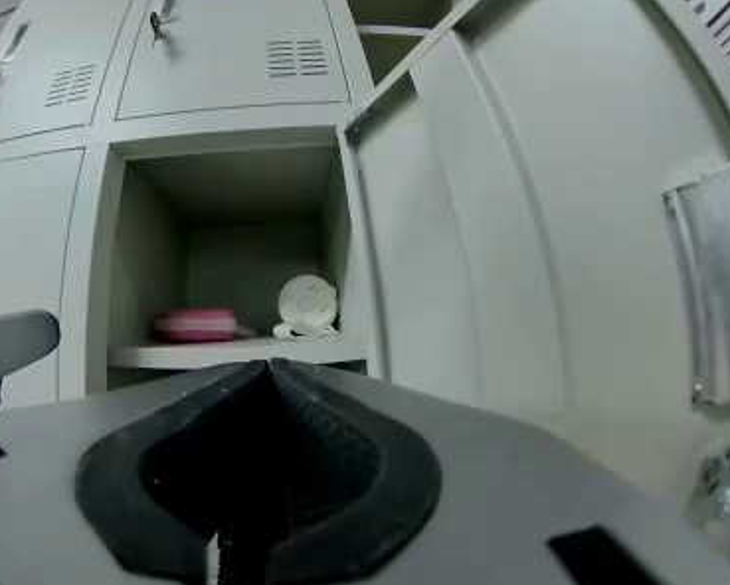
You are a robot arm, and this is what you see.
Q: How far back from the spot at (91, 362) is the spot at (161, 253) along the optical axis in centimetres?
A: 22.4
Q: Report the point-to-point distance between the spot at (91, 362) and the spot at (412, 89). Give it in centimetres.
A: 36.0
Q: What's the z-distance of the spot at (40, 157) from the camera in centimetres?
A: 17.2
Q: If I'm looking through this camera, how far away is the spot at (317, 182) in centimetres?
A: 45.8
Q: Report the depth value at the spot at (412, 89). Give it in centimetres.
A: 20.5
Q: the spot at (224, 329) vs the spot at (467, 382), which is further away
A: spot at (224, 329)
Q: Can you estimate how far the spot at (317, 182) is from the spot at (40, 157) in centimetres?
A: 39.7
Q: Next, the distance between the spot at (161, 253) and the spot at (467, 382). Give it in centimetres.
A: 47.2
